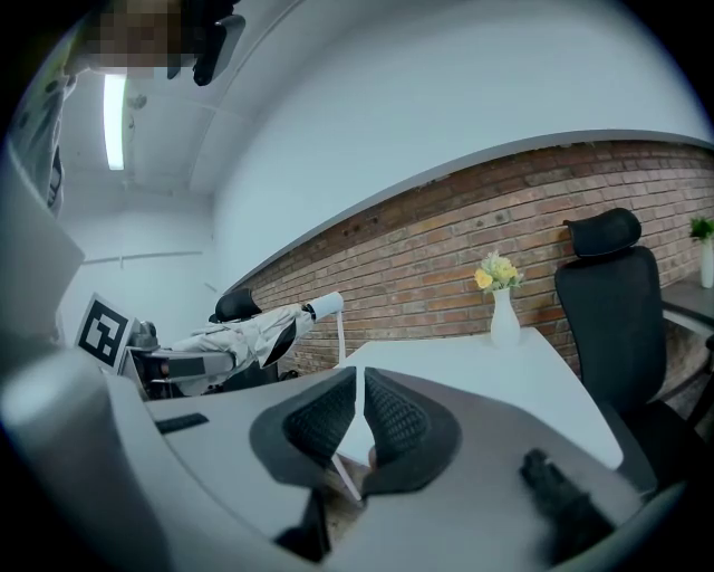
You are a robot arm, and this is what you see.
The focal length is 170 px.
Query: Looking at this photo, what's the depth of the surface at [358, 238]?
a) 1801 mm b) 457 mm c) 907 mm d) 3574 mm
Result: c
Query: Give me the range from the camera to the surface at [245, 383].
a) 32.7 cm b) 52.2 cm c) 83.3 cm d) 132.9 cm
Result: c
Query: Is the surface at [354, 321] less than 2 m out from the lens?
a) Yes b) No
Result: a
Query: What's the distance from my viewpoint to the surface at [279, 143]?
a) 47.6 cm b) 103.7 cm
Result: b
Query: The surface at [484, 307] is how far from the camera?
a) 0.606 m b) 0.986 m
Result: a
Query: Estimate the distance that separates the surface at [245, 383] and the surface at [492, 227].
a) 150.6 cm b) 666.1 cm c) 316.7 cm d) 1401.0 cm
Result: a
